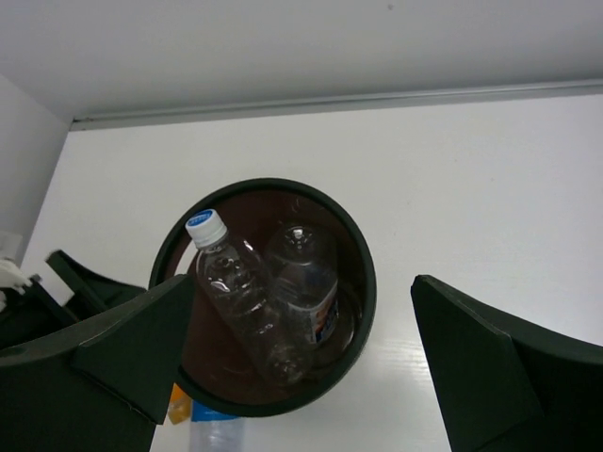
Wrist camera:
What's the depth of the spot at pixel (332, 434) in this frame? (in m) About 0.468 meters.
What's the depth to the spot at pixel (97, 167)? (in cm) About 72.0 centimeters.
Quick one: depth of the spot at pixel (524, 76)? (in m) About 0.607 meters.
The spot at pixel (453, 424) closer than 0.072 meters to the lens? No.
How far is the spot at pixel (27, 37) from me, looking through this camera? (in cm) About 63.5 centimeters.
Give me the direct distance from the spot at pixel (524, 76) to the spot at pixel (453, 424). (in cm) About 66.6 centimeters.
